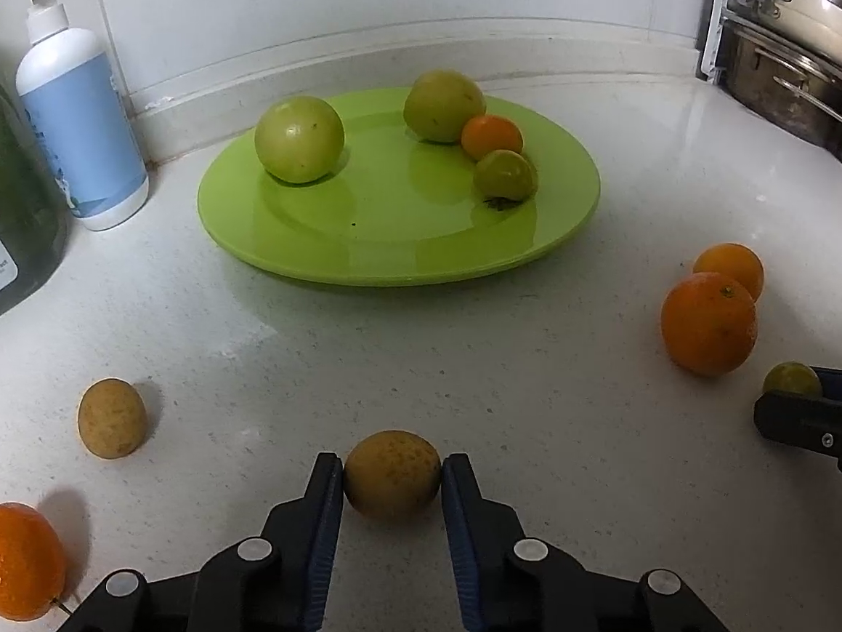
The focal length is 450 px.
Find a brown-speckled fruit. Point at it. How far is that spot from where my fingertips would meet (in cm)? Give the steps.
Where the fingertips would meet: at (390, 469), depth ≈ 13.1 cm
Brown-speckled fruit: at (391, 474), depth ≈ 10.9 cm
Ahead = object depth − fingertip depth = 10.9 − 13.1 = -2.2 cm
Right of the fingertips ≈ 0.0 cm
Down from the fingertips ≈ -0.4 cm
Total distance = √(ahead² + right² + down²) = √((-2.2)² + 0.0² + (-0.4)²) = 2.2 cm
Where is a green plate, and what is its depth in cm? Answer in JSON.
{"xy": [397, 256], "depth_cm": 18.0}
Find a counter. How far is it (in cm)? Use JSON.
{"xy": [543, 441], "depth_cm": 14.0}
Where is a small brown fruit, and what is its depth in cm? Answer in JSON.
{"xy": [112, 417], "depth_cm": 13.1}
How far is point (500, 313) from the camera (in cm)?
17.7
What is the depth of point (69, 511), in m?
0.13
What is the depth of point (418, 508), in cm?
11.2
